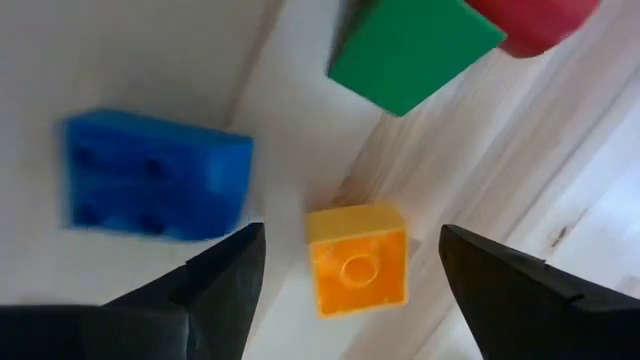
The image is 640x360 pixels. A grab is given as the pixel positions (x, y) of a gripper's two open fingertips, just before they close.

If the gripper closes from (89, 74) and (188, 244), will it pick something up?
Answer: Yes

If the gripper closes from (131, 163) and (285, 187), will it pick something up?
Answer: No

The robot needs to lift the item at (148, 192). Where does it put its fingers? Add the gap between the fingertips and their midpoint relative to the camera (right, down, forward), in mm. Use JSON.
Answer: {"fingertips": [[111, 255], [246, 72]], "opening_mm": 76, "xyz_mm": [-48, -3, 100]}

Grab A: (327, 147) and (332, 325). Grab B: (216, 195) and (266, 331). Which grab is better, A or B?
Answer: A

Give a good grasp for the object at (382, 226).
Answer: [[276, 255], [419, 235]]

